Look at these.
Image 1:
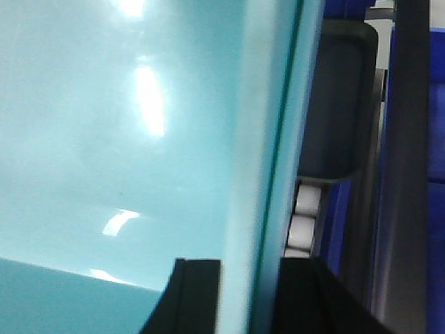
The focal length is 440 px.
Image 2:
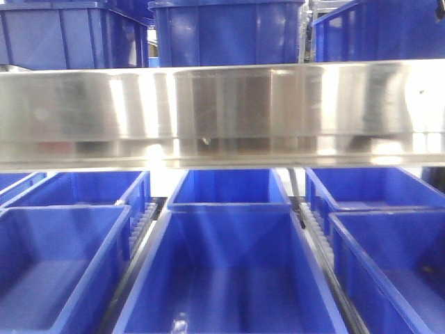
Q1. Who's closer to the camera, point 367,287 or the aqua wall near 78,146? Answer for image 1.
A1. the aqua wall near 78,146

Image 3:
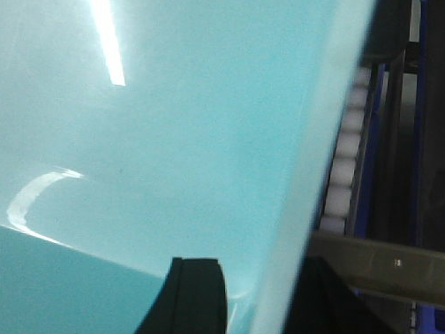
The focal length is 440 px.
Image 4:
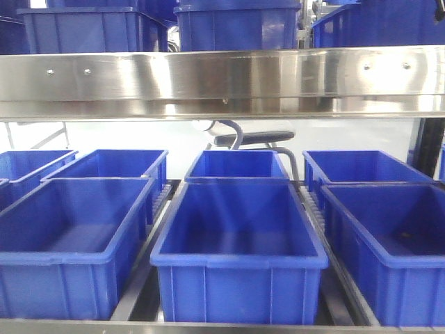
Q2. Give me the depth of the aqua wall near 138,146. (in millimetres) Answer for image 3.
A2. approximately 213 mm

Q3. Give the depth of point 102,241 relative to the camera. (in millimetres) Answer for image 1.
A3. approximately 218 mm

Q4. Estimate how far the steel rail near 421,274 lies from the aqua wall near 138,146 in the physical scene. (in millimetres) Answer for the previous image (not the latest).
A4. approximately 270 mm

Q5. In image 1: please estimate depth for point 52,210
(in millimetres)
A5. approximately 217 mm

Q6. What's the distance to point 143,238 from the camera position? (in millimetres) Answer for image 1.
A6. approximately 213 mm

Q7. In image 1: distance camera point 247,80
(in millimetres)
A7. approximately 73 mm

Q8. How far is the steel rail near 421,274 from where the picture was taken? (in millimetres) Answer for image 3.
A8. approximately 357 mm

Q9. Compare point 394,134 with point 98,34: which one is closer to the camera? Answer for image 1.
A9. point 98,34

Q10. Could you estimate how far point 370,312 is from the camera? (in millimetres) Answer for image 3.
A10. approximately 85 mm

